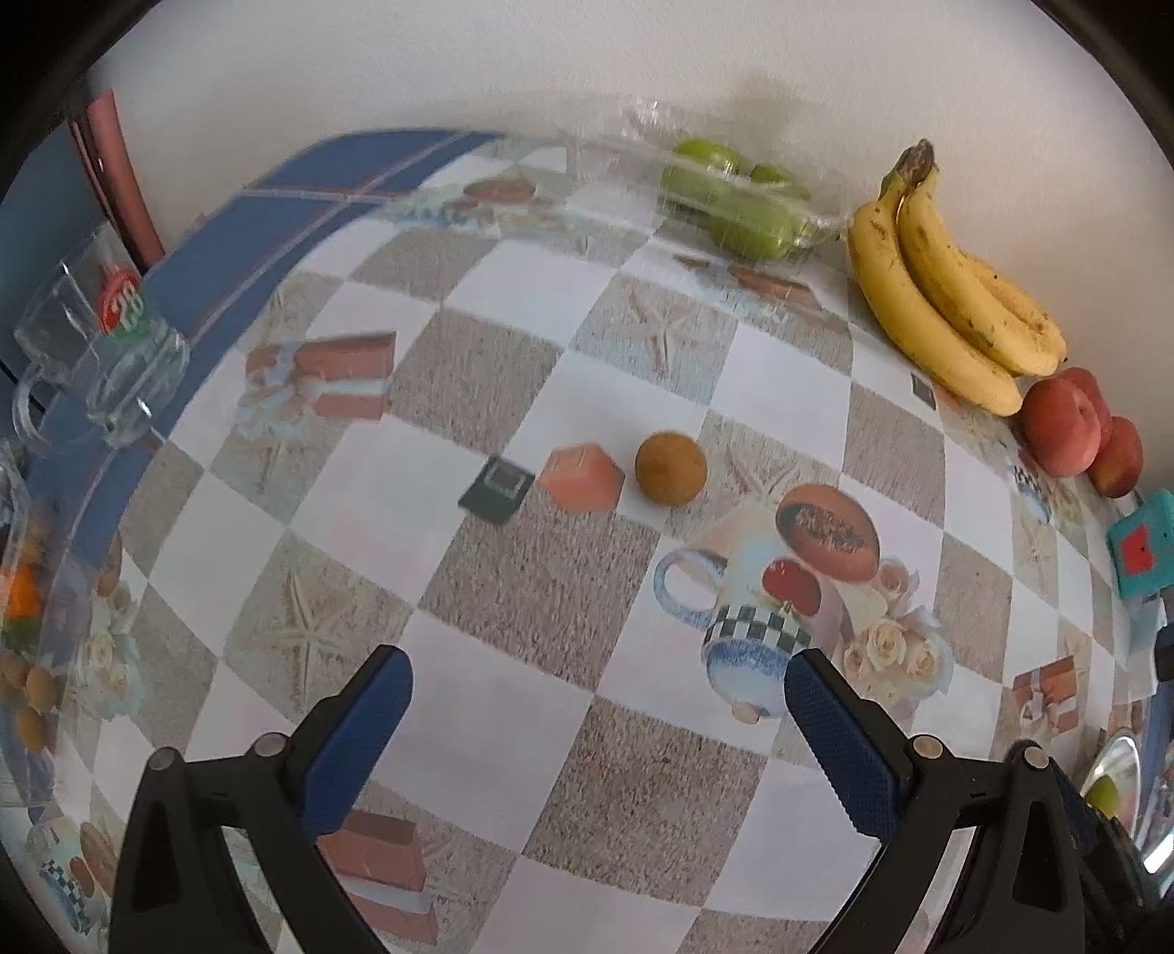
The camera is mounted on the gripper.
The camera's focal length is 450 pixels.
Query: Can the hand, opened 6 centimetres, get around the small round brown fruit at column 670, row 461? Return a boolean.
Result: True
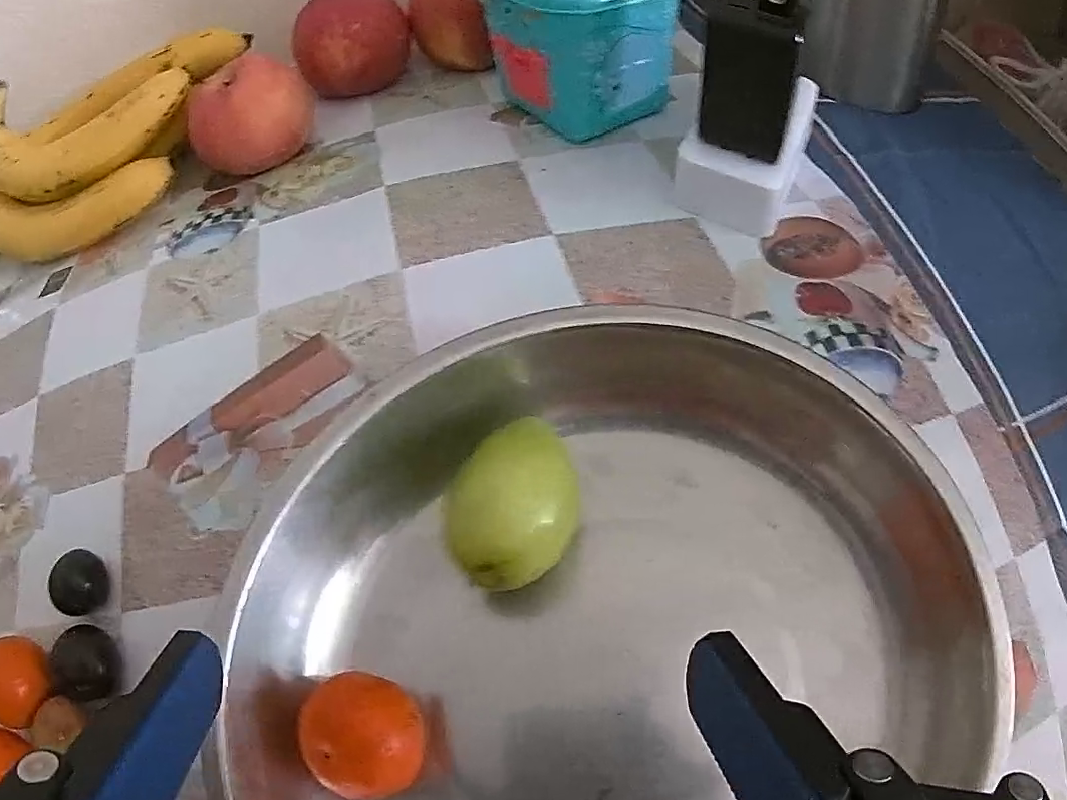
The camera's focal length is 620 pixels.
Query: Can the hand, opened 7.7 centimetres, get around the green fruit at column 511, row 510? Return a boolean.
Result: True
